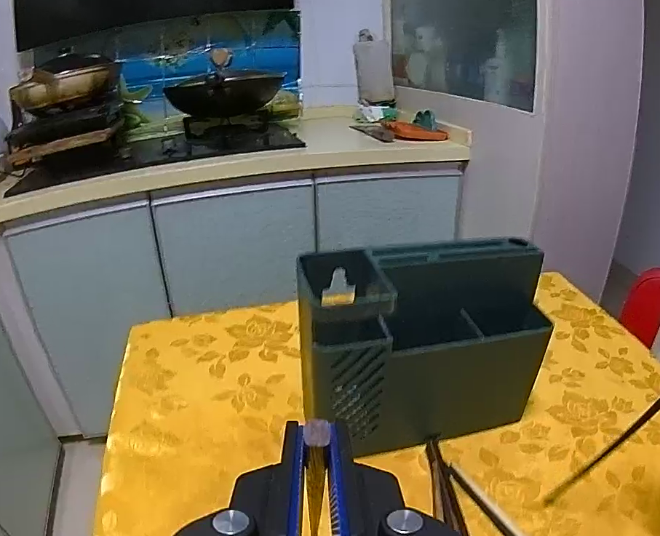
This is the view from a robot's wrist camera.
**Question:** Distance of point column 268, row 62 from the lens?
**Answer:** 136.8cm

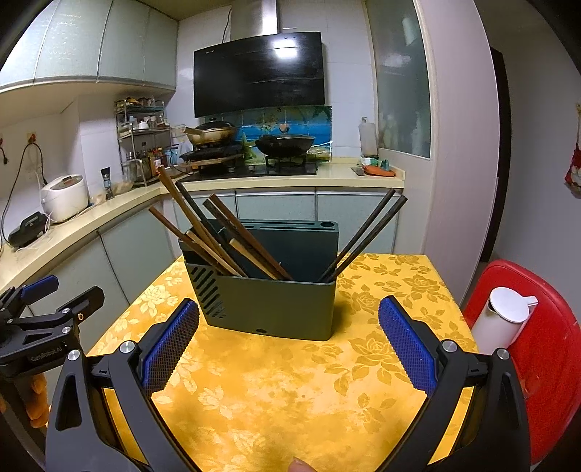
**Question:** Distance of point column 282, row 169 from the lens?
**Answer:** 113.3cm

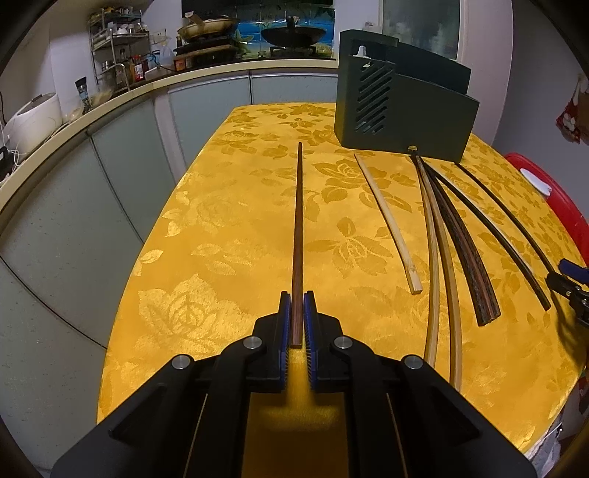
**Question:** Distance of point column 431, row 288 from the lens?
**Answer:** 13.4cm

